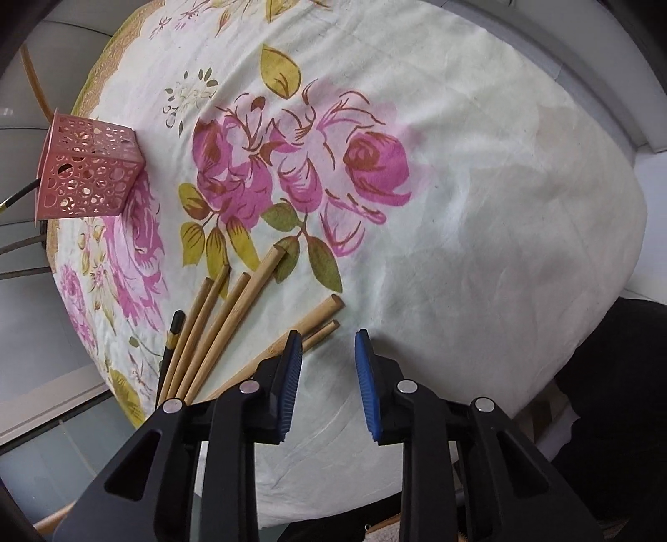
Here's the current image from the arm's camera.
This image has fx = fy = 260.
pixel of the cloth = column 458, row 208
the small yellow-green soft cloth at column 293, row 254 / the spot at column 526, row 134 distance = not in the image
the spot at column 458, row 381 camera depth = 11.5 centimetres
